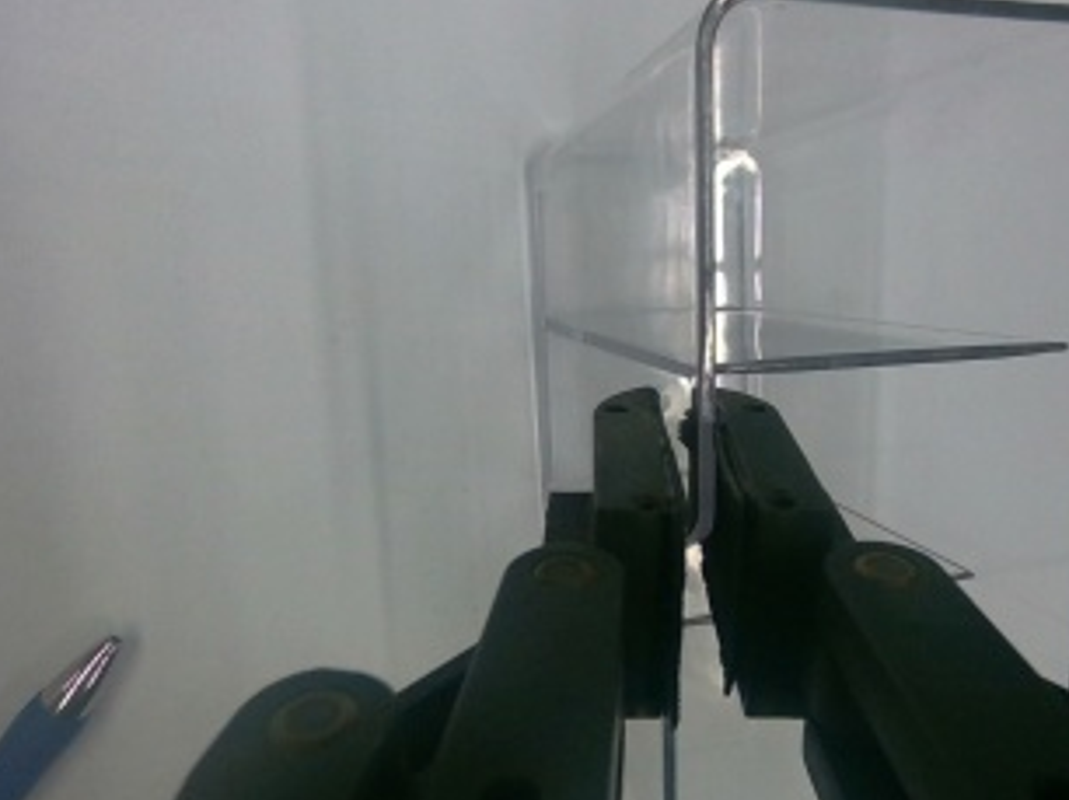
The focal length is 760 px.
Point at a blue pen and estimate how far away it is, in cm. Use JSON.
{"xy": [36, 731], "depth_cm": 15.6}
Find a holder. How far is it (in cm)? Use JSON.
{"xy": [899, 253], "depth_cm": 22.1}
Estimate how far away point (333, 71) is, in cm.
16.5
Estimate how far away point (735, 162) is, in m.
0.199
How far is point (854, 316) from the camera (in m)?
0.218
